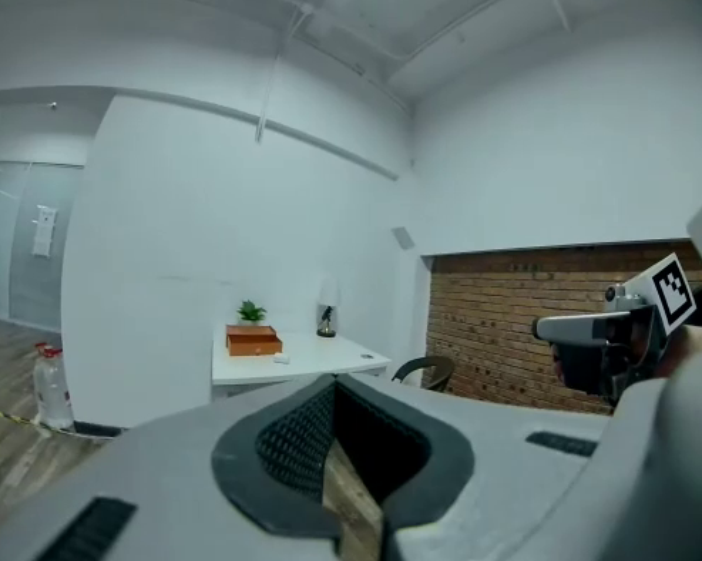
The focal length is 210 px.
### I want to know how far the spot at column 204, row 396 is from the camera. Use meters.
Roughly 1.049 meters

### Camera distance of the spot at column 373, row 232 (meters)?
Roughly 1.769 meters

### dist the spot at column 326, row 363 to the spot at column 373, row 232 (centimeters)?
Roughly 118.0 centimeters

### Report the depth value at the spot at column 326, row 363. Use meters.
Roughly 0.927 meters

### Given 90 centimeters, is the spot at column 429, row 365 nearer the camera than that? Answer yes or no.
No

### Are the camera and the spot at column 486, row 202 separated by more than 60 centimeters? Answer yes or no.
Yes

